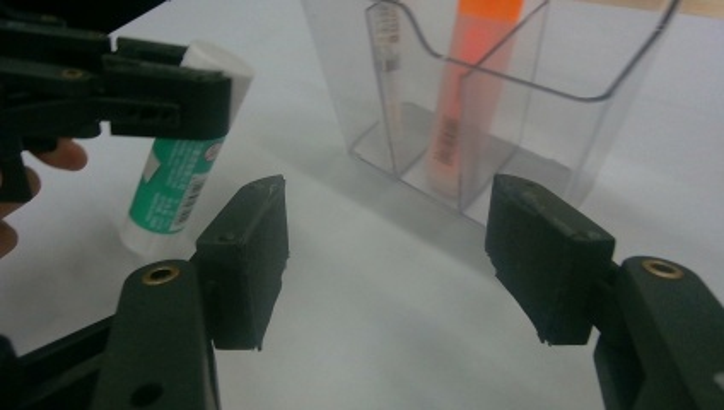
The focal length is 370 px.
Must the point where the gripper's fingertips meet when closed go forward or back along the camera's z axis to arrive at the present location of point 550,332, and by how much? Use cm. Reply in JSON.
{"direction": "back", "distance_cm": 3.4}

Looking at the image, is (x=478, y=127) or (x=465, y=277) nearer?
(x=478, y=127)

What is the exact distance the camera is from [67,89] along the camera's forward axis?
0.348 feet

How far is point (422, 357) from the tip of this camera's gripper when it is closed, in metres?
0.069

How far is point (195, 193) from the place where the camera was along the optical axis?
0.158 m

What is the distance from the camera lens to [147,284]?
65 millimetres

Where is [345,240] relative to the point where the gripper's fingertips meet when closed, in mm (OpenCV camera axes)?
(-17, 12, 79)

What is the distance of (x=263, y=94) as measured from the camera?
288 millimetres

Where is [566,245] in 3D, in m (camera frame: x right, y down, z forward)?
(0.039, 0.008, 0.071)

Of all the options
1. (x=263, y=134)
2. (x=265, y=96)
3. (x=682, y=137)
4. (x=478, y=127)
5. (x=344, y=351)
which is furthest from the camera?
(x=265, y=96)

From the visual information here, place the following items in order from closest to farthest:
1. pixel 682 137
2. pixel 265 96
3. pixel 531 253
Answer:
pixel 531 253 < pixel 682 137 < pixel 265 96

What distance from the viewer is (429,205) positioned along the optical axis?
196 millimetres

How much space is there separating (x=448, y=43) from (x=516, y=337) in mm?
133

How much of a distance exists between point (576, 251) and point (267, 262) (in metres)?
0.063

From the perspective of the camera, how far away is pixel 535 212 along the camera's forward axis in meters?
0.080

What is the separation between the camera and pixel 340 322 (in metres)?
0.165

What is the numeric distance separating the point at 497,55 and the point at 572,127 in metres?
0.044

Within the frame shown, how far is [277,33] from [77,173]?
205mm

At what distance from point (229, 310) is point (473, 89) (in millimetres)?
101

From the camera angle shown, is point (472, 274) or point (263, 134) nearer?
point (472, 274)

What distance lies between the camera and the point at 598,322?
7.2cm

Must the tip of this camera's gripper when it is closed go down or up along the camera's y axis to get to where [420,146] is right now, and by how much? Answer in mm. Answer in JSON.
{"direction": "up", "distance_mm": 33}

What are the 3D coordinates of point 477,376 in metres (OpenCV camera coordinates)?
(0.045, 0.066, 0.142)

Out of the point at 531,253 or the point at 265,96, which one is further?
the point at 265,96

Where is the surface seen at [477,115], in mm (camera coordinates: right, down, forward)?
(41, -32, 131)

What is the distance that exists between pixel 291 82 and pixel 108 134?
0.151 metres

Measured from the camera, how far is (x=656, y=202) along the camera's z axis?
0.174 metres
